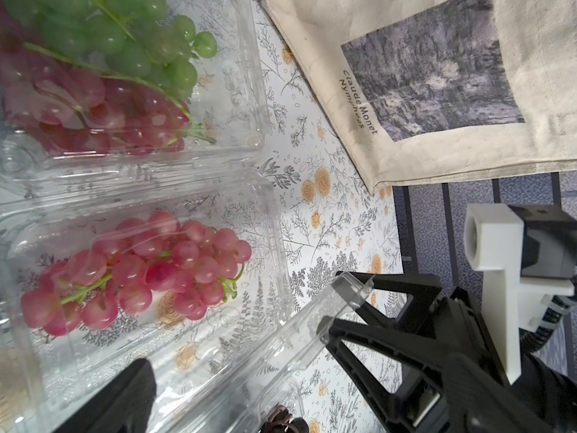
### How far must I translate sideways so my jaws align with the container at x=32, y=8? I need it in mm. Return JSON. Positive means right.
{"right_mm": -126}

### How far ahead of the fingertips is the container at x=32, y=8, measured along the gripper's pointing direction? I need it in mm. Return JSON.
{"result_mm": 104}

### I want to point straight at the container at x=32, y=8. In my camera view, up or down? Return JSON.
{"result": "up"}

